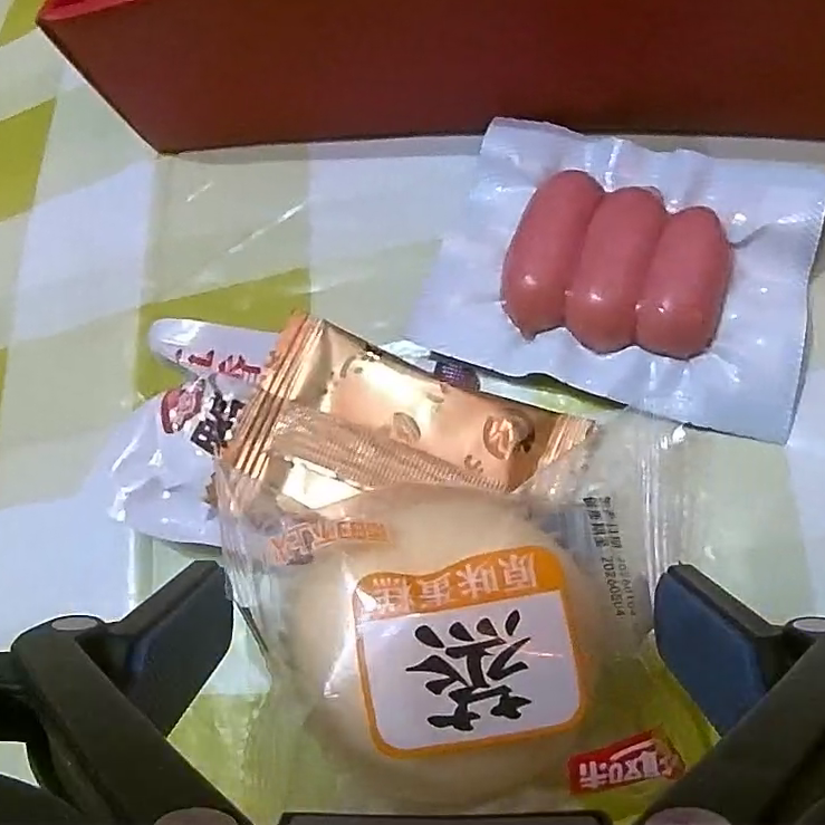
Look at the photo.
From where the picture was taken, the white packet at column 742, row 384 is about 17.4 centimeters away.
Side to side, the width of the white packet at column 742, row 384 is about 8.7 centimeters.
